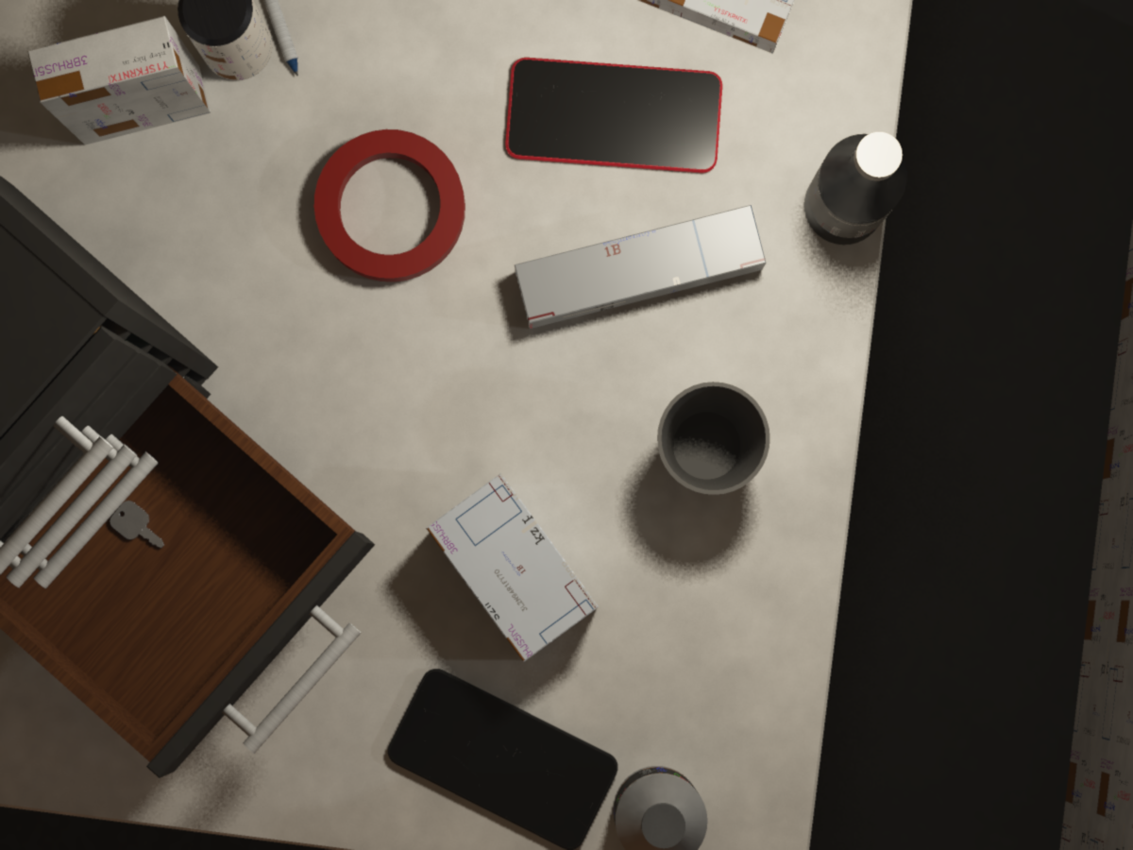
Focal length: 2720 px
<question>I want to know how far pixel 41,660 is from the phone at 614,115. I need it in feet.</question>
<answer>2 ft</answer>
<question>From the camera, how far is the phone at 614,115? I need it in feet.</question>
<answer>7 ft</answer>
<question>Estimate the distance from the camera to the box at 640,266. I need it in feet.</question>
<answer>7 ft</answer>
